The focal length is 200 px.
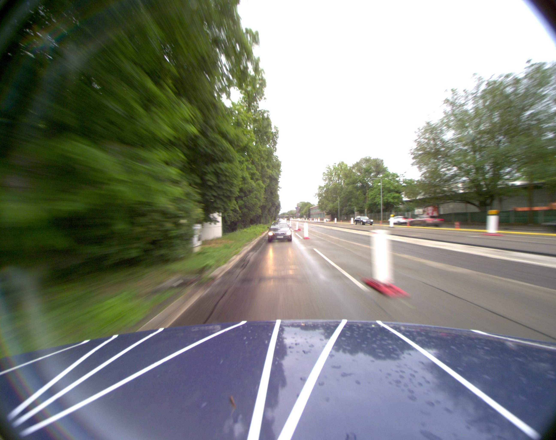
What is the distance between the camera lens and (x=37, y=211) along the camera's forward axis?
337 centimetres

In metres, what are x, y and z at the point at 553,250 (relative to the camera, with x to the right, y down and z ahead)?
(10.94, 1.14, 7.78)

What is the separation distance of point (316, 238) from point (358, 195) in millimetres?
67075

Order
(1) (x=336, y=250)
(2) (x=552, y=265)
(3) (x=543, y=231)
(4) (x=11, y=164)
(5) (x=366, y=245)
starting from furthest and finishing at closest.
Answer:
(3) (x=543, y=231), (5) (x=366, y=245), (1) (x=336, y=250), (2) (x=552, y=265), (4) (x=11, y=164)

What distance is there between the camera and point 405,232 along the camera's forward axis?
18.0 meters

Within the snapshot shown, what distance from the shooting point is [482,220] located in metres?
26.1

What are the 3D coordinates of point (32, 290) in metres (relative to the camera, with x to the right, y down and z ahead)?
(-6.58, 1.82, 5.21)

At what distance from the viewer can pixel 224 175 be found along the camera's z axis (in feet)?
34.1

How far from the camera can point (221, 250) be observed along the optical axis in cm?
1025

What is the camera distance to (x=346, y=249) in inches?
431

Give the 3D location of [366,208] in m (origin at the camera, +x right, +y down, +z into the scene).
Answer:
(25.94, -3.96, 57.89)

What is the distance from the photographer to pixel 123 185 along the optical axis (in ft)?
13.8

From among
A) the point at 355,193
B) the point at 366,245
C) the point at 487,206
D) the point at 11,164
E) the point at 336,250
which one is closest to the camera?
the point at 11,164

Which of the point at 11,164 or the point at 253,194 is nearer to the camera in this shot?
the point at 11,164

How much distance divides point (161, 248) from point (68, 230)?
2196 millimetres

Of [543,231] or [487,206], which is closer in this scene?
[543,231]

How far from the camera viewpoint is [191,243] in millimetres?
7478

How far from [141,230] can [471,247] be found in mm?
14149

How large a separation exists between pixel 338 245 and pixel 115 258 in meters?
11.4

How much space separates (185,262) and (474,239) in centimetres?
1595

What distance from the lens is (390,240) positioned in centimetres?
1462

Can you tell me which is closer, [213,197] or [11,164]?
[11,164]

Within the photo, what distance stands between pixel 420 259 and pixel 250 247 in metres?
8.36
